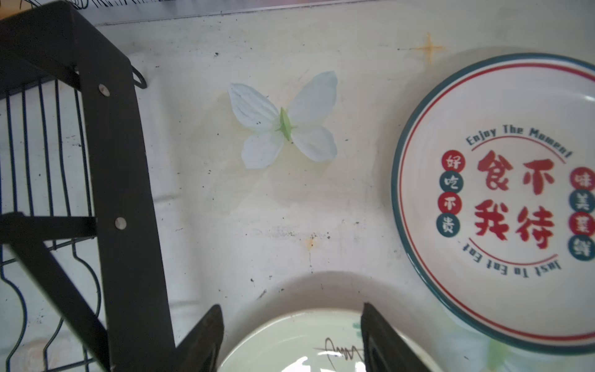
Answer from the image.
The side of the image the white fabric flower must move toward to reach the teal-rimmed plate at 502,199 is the right.
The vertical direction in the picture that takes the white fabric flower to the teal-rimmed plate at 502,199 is down.
